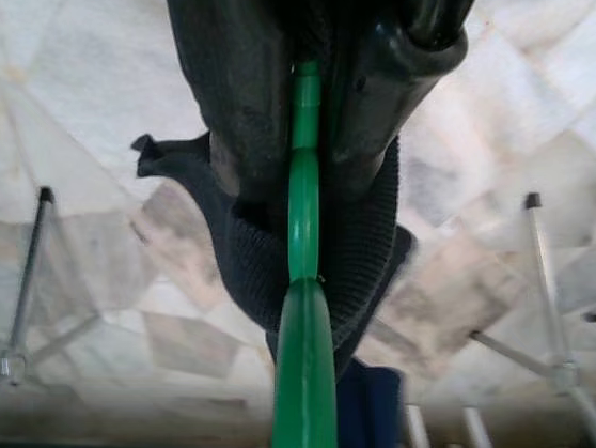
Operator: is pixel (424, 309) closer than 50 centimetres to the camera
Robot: nope
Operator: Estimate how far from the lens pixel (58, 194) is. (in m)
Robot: 0.919
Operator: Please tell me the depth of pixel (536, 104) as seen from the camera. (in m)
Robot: 0.799
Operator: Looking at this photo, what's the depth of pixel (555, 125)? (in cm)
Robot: 82.5
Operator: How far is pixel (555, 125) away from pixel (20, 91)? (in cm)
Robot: 103.7
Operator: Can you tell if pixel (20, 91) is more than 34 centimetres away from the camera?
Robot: yep
